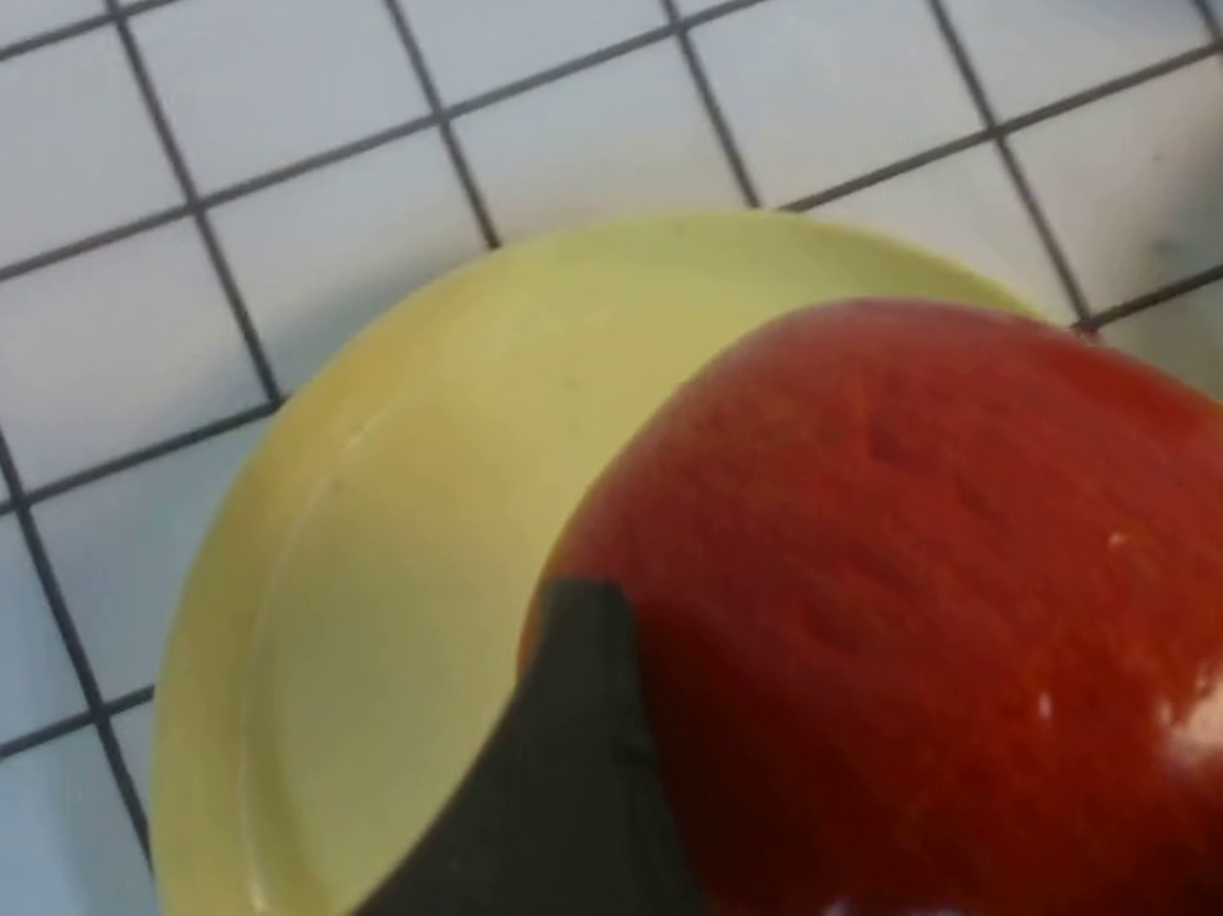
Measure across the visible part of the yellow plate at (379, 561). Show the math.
Actual span: about 14.9 cm
Opposite edges: (152, 802), (809, 220)
Apparent span = sqrt((809 - 152)^2 + (802 - 220)^2) = 878 px
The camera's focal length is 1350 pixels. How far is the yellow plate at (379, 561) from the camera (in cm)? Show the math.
Distance = focal length * actual span / apparent span = 1350 * 14.9 / 878 = 22.9 cm
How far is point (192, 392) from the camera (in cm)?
25.1
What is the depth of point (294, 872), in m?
0.236
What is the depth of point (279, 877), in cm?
23.5
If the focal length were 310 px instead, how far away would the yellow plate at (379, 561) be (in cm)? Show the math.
Distance = focal length * actual span / apparent span = 310 * 14.9 / 878 = 5.3 cm
